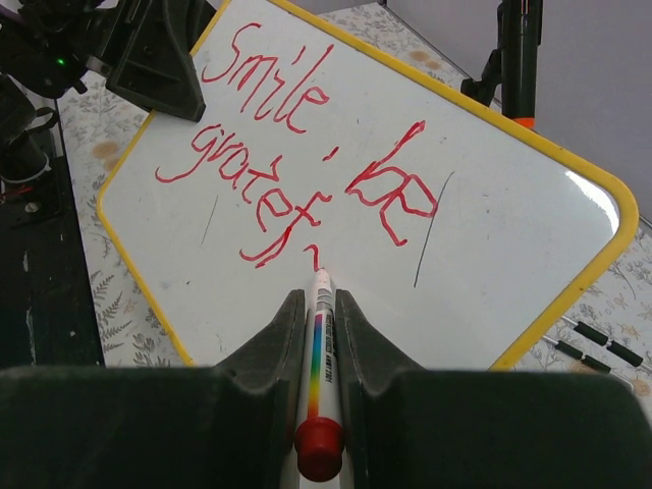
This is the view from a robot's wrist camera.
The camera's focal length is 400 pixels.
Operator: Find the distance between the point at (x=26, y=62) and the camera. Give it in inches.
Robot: 14.4 inches
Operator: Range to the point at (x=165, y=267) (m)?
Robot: 0.259 meters
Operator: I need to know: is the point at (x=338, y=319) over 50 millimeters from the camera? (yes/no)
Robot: yes
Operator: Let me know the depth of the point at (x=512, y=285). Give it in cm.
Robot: 15.8 centimeters
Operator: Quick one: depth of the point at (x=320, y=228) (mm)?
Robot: 209 millimeters
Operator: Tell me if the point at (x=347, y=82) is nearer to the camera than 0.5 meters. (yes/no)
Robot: yes
